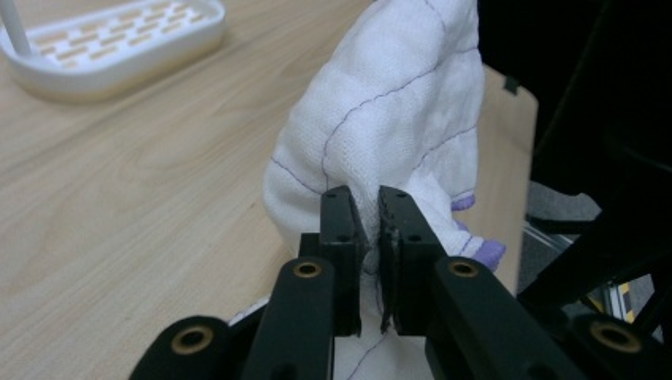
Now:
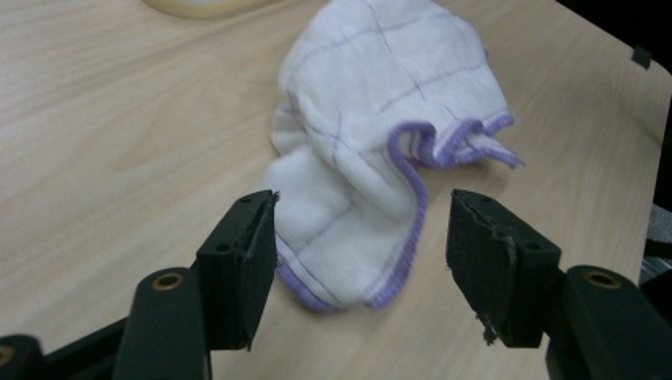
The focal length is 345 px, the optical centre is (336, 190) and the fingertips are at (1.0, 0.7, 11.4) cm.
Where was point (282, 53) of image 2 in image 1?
[185, 129]
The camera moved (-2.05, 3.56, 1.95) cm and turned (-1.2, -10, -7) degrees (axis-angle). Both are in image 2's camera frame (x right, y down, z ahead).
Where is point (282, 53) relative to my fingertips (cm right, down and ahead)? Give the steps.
Match in image 1: (185, 129)
Lens distortion: small
With the camera's turn undone = (185, 129) rotated by (1.2, 10, 7) degrees = (260, 112)
Shift in y = 112 - 53 = 59 px
Pixels from centre = 112 - 190 = -78 px
Depth = (focal length * move down - pixels from centre * move ahead) / shift = (345 * 3.56 - (-78) * 1.95) / 59 = (1228.2 - (-152.1)) / 59 = 1380.3 / 59 = 23.4 cm
Right of the camera = (x - centre x) * depth / focal length = (282 - 336) * 23.4 / 345 = -3.7 cm
Down from the camera = (y - centre y) * depth / focal length = (53 - 190) * 23.4 / 345 = -9.3 cm
Offset = (right, down, depth) - fingertips = (-3.7, -9.3, 23.4) - (1.0, 0.7, 11.4) = (-4.7, -10.0, 12.0) cm
Between the fingers? no
